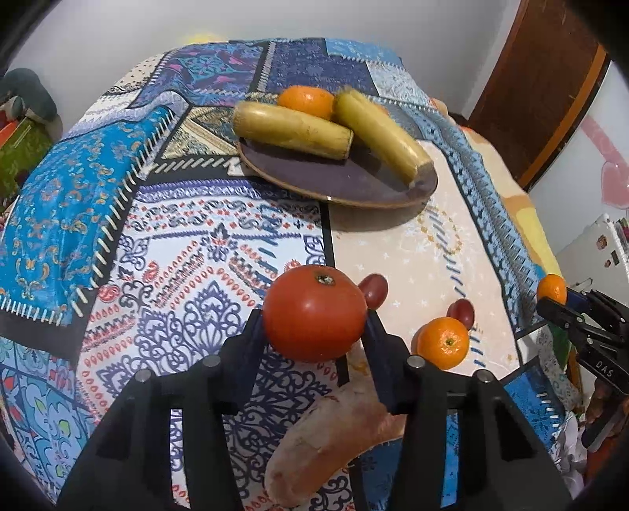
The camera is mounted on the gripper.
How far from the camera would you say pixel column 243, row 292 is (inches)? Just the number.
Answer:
5.8
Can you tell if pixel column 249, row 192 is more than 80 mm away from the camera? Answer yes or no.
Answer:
Yes
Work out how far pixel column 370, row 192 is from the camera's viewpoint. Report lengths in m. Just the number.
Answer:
0.190
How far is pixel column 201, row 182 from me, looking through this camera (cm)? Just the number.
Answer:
18.3
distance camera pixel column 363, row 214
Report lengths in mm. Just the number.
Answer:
194
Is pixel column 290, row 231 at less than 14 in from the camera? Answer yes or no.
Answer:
Yes
